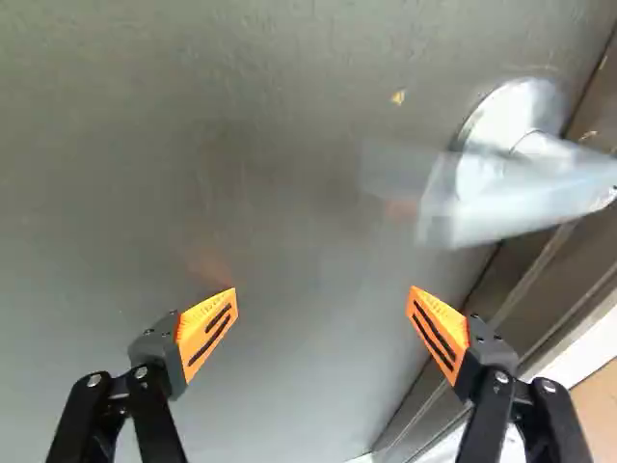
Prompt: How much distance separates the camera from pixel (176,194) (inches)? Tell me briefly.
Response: Approximately 4.8 inches.

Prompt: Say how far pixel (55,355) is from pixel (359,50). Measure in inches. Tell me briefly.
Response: About 11.0 inches.

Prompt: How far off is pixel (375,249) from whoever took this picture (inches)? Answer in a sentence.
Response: It's about 7.4 inches away.

